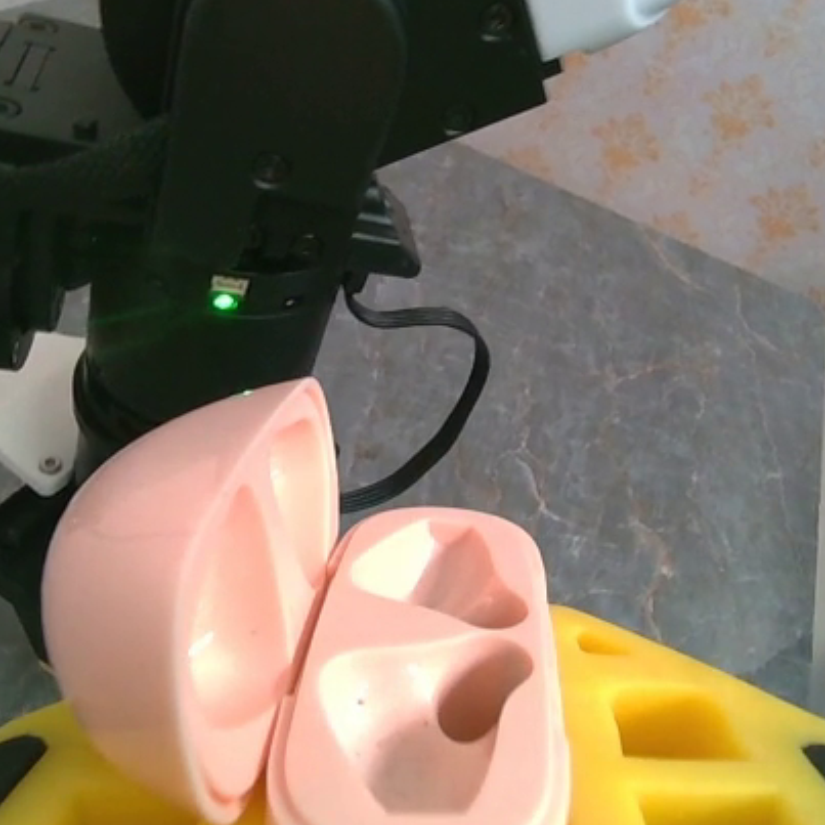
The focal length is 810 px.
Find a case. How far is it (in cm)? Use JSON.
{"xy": [418, 701], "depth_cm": 6.2}
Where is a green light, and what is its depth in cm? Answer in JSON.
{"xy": [230, 297], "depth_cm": 16.1}
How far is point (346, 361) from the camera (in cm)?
44.7
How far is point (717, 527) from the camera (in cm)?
42.3
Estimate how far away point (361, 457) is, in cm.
39.8
